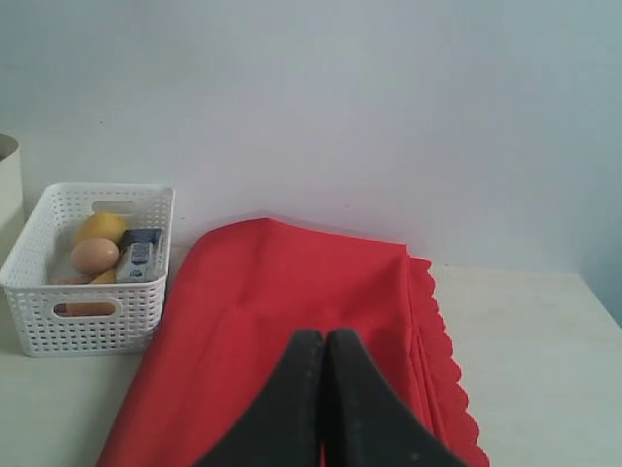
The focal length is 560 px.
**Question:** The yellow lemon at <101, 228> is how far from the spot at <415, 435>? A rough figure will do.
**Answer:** Approximately 0.64 metres.

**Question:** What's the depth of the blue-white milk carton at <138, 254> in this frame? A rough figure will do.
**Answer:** The camera is 0.64 metres from the blue-white milk carton at <138, 254>.

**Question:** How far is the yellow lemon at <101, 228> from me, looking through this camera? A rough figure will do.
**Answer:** Depth: 0.66 metres.

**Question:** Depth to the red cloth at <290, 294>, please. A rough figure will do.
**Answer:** The red cloth at <290, 294> sits about 0.65 metres away.

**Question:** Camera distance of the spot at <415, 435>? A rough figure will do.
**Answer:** I'd say 0.08 metres.

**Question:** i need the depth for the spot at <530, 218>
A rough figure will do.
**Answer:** That's 0.73 metres.

